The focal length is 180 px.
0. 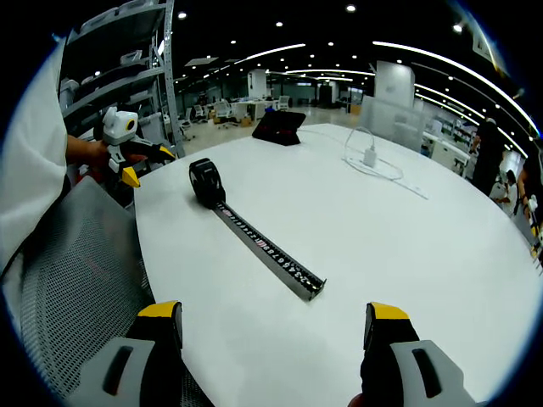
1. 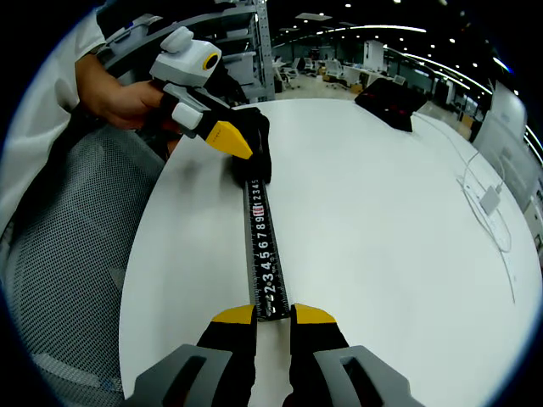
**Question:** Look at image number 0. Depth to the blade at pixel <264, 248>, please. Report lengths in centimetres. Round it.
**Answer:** 24 centimetres

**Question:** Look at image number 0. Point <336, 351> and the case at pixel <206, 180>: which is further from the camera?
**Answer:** The case at pixel <206, 180>

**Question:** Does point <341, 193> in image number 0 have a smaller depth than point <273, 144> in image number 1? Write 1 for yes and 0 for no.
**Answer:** 0

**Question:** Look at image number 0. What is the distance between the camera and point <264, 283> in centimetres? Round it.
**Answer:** 21 centimetres

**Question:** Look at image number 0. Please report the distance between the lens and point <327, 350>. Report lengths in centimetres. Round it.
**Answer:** 14 centimetres

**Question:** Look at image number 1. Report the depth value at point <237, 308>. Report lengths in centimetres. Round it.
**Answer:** 9 centimetres

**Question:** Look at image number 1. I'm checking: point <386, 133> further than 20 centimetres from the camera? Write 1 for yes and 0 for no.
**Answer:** 1

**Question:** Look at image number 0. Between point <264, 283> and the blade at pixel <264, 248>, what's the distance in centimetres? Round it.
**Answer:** 5 centimetres

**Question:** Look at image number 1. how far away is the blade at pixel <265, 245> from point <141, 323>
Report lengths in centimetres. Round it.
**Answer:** 15 centimetres

